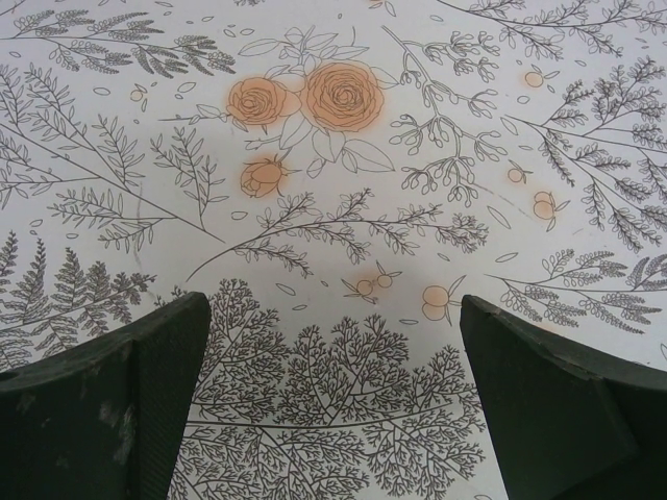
What's the camera depth reading for the spot at pixel (519, 100)?
A: 201 mm B: 403 mm C: 1627 mm D: 810 mm
A: 201 mm
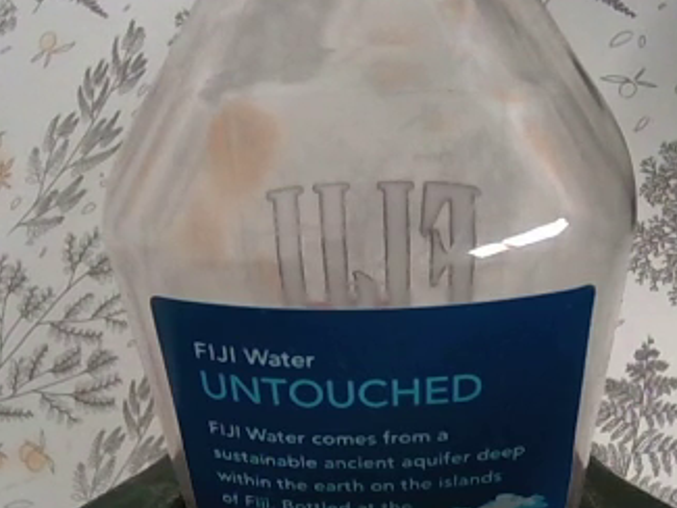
What's the camera depth reading for the spot at pixel (296, 348)?
A: 41 mm B: 74 mm
B: 74 mm
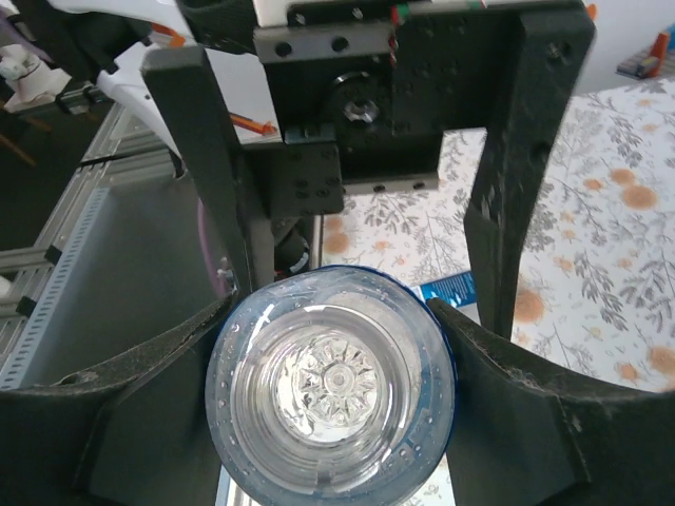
What's the camera depth reading for the spot at pixel (562, 374)?
A: 155 mm B: 79 mm
B: 79 mm
